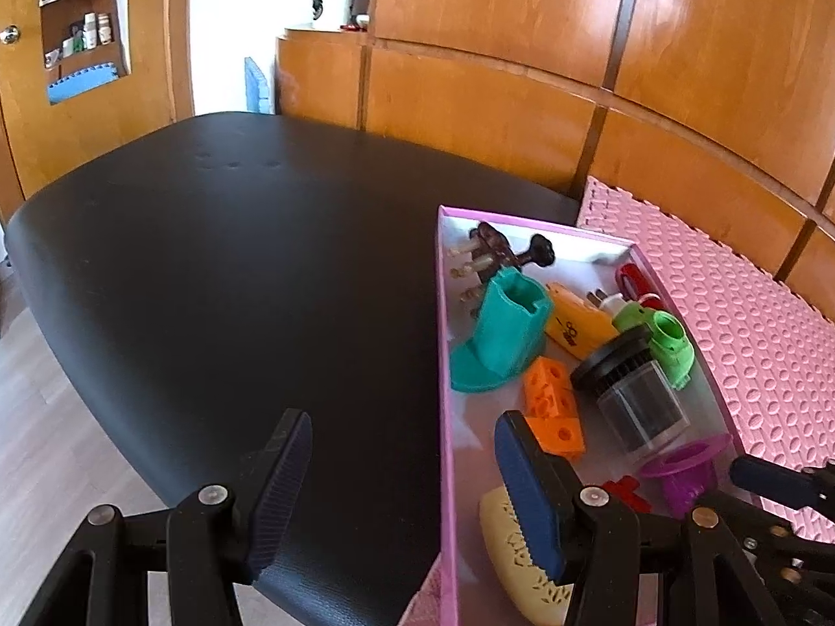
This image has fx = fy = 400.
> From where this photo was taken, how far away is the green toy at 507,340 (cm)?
20.7 cm
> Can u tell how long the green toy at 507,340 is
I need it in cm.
6.9 cm
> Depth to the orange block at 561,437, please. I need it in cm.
18.1 cm
